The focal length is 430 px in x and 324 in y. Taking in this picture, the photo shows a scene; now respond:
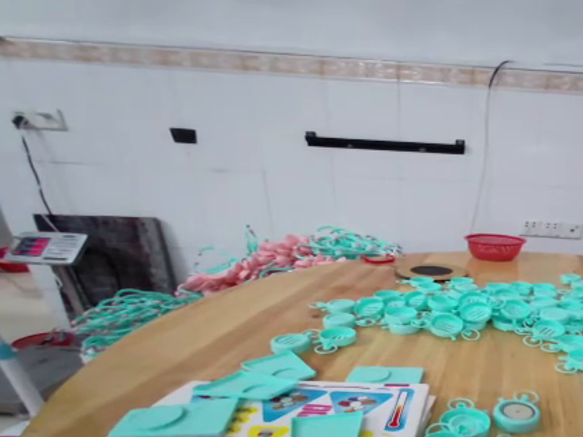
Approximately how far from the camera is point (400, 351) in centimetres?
53.7

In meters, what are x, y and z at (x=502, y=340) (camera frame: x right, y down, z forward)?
(0.272, 0.214, 0.526)

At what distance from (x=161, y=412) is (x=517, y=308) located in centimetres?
48.1

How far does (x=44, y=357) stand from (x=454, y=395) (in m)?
2.092

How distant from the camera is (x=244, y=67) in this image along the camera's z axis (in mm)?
1783

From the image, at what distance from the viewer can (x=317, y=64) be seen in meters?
1.695

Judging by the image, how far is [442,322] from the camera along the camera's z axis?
587 millimetres

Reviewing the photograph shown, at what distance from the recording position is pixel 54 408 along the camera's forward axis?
19.76 inches

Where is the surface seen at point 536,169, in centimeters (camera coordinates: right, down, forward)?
(83.5, -27.5, 146.9)

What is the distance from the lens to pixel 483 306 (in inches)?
23.78

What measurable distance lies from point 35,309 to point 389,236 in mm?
1590

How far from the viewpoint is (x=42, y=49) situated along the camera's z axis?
1.926m

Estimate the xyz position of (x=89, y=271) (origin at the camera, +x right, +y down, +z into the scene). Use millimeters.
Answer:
(-752, 316, 2182)

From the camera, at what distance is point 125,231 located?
6.763 feet

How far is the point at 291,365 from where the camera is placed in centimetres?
51.1
